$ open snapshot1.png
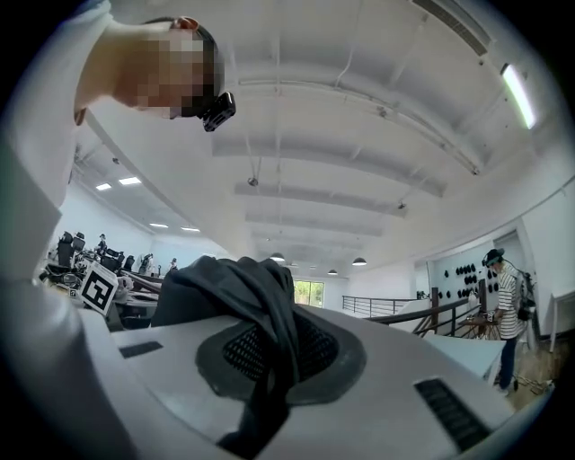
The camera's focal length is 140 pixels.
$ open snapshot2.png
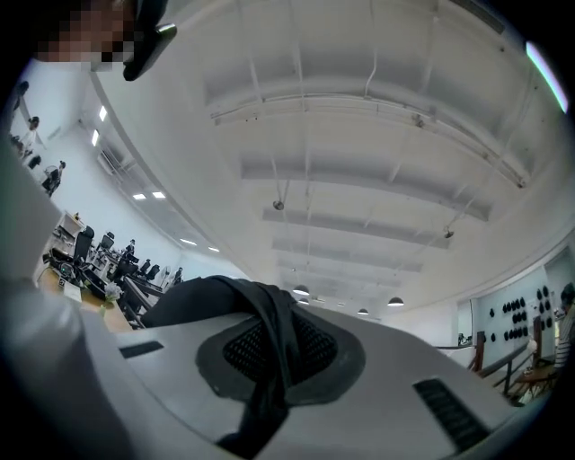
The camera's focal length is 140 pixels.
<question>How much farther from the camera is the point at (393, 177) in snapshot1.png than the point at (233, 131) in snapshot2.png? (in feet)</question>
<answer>1.6 feet</answer>
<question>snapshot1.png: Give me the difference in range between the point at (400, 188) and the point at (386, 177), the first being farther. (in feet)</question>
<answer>1.5 feet</answer>
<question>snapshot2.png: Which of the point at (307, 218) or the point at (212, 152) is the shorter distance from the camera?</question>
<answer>The point at (212, 152)</answer>
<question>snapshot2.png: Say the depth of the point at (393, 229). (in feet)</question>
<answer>9.5 feet</answer>
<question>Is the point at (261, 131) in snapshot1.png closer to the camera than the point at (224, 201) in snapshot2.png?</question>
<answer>Yep</answer>
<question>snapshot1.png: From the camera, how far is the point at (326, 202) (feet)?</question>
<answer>12.0 feet</answer>
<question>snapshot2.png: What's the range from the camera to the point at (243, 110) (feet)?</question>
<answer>4.8 feet</answer>
